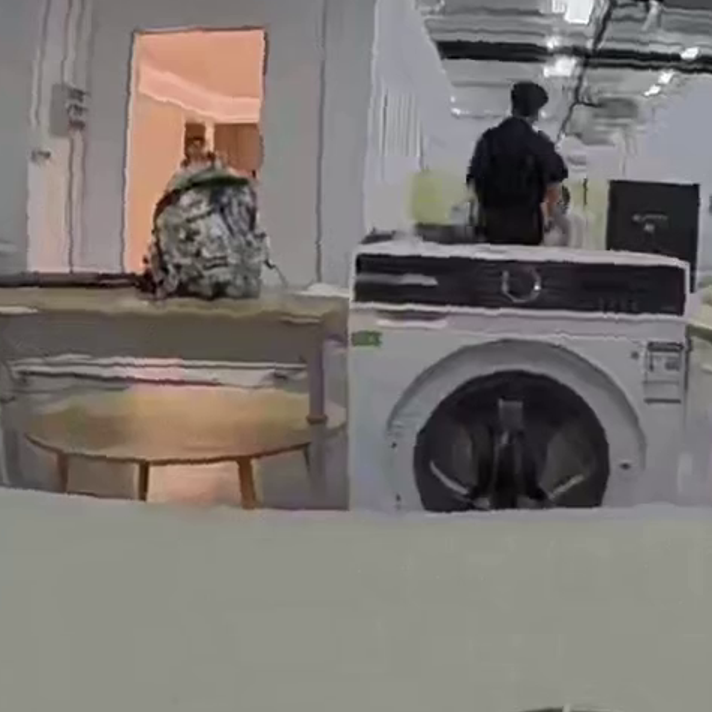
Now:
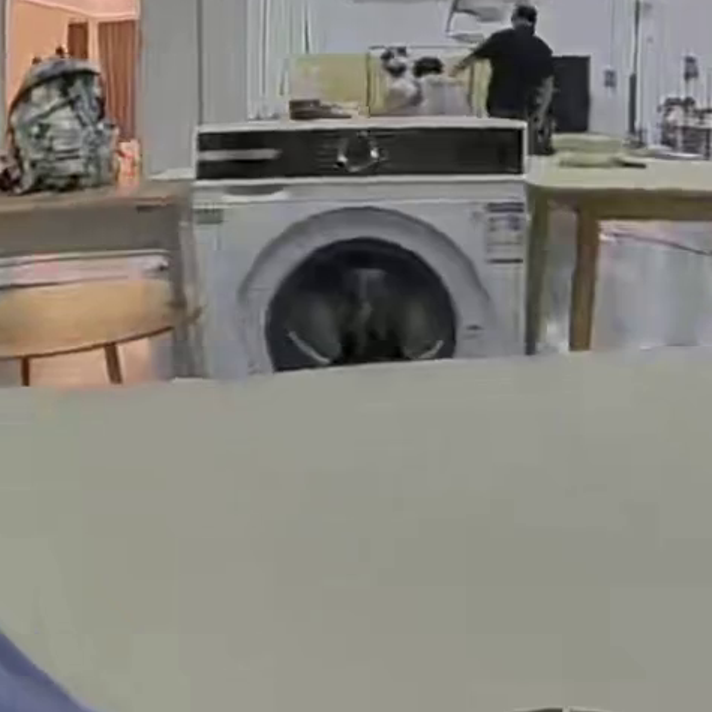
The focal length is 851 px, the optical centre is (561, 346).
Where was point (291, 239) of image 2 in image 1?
[445, 368]
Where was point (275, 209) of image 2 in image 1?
[431, 336]
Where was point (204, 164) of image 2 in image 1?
[361, 285]
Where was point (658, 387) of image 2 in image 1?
out of view
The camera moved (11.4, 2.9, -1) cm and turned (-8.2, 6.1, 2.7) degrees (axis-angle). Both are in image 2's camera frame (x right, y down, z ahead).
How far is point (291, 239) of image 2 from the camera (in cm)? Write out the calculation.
Same point in image 1: (445, 368)
Lens distortion: too large to triangulate
Estimated depth ≈ 142.6 cm
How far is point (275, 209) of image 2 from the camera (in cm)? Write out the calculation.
Same point in image 1: (431, 336)
Lens distortion: too large to triangulate
Estimated depth ≈ 140.2 cm
